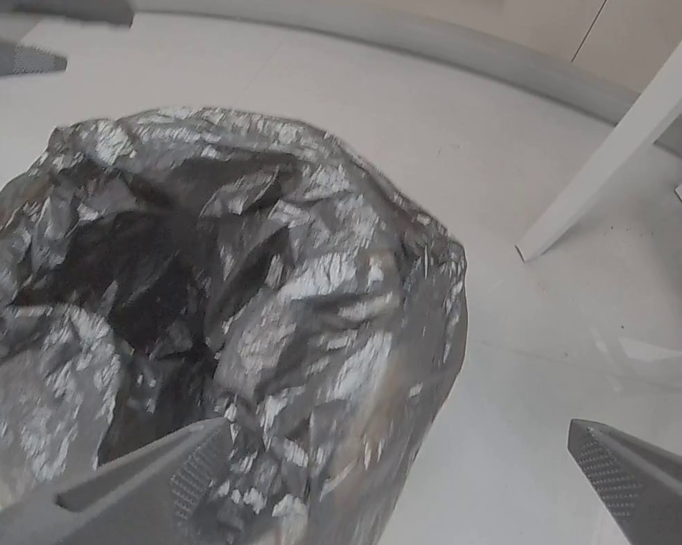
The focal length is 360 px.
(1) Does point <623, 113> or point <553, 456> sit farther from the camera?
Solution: Point <623, 113> is further.
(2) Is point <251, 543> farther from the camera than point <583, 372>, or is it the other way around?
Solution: Point <583, 372> is the farther one.
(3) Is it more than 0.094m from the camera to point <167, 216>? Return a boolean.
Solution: true
